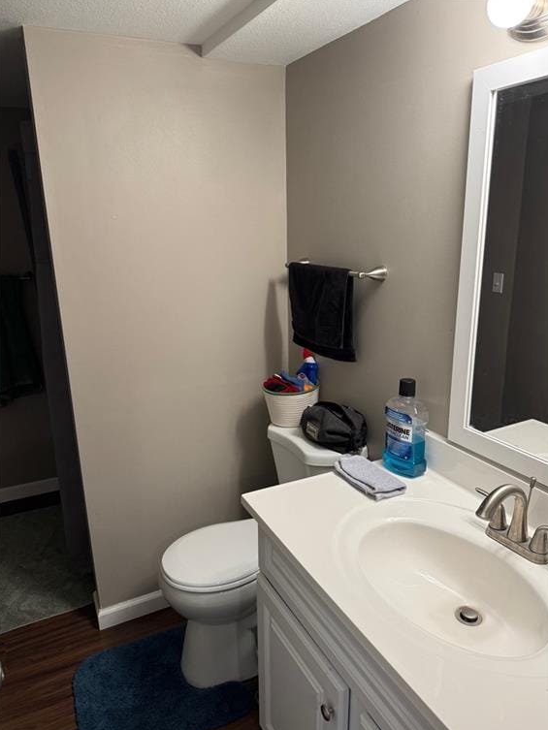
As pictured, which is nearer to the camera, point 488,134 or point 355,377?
point 488,134

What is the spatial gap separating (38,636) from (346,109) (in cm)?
216

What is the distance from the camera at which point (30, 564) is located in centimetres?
244

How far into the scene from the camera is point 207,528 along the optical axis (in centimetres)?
191

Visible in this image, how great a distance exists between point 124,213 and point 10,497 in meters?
1.99

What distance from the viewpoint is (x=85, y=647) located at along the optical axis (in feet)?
6.52

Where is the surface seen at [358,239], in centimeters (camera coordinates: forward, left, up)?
(168, -26, 39)

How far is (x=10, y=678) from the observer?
1870mm

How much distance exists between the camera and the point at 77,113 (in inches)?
65.5

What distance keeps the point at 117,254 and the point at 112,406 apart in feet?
1.75

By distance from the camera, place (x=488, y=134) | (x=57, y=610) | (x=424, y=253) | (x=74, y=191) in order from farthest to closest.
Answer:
(x=57, y=610), (x=74, y=191), (x=424, y=253), (x=488, y=134)

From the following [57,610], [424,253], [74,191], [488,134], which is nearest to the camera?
[488,134]

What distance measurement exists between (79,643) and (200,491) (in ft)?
2.30

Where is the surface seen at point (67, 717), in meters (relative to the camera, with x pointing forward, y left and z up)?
(1.71, 0.66, -1.12)

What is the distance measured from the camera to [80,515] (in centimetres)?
228

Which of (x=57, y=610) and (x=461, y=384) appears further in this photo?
(x=57, y=610)

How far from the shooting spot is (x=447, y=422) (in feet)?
4.71

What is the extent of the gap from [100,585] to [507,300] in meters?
1.75

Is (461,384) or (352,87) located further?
(352,87)

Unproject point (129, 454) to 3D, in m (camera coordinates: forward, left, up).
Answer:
(1.99, 0.53, -0.33)

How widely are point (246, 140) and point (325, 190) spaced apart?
371 mm

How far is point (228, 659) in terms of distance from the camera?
1789 millimetres

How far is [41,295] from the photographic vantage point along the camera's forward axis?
79.9 inches
